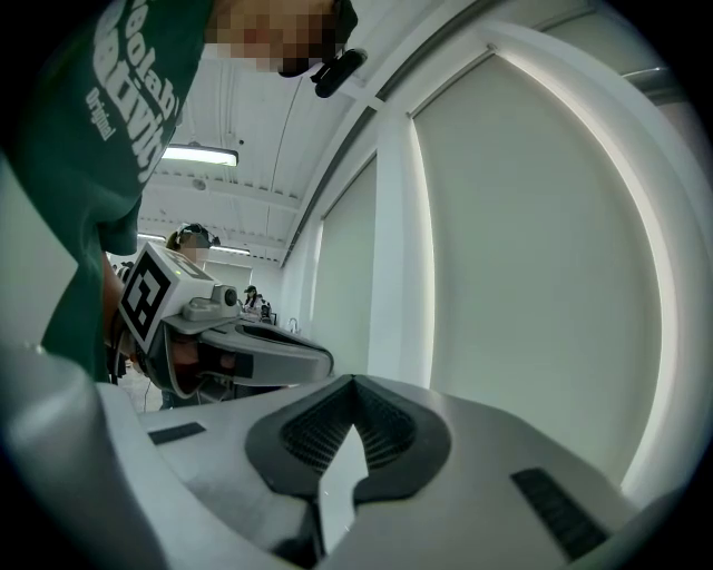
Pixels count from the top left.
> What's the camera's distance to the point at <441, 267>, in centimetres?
The depth of the point at <441, 267> is 62.3 cm.
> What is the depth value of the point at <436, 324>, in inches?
The z-distance from the camera to the point at <436, 324> is 24.1 in.
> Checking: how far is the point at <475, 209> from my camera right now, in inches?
From where the picture was taken, the point at <475, 209> is about 20.0 in away.
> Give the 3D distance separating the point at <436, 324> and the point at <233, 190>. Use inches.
As the crow flies, the point at <436, 324> to the point at <233, 190> is 130.1 in.
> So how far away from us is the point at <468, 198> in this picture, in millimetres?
Measured from the camera, the point at <468, 198> is 530 mm away.
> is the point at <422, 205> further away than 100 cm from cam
No
